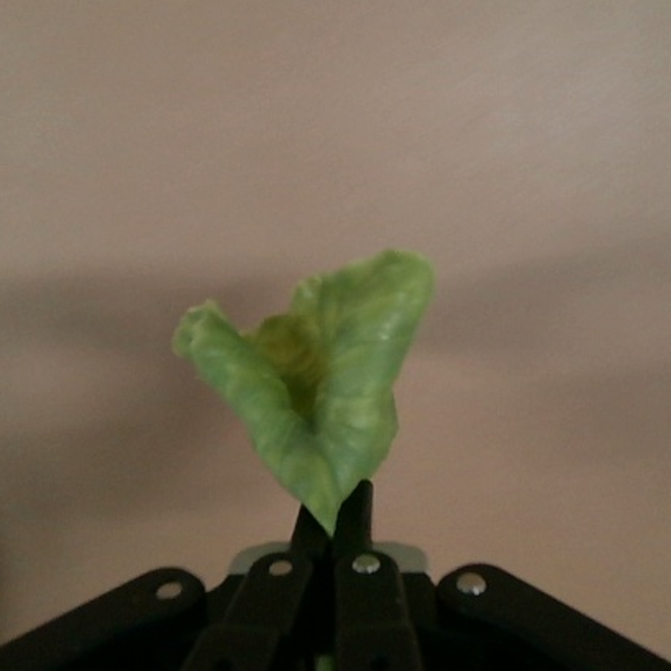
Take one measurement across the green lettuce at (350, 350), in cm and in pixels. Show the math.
Real size ≈ 5.2 cm
Endpoints: (249, 431), (431, 286)
Size in pixels = √((431 − 249)² + (431 − 286)²) = 233 px
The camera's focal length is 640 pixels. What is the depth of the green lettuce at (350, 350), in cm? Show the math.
Depth = focal length × real size / size in pixels = 640 × 5.2 / 233 = 14.3 cm
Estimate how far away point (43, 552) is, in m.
0.315
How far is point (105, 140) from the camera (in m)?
0.286
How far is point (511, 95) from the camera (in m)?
0.296
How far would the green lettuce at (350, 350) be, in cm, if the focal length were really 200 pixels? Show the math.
Depth = focal length × real size / size in pixels = 200 × 5.2 / 233 = 4.5 cm
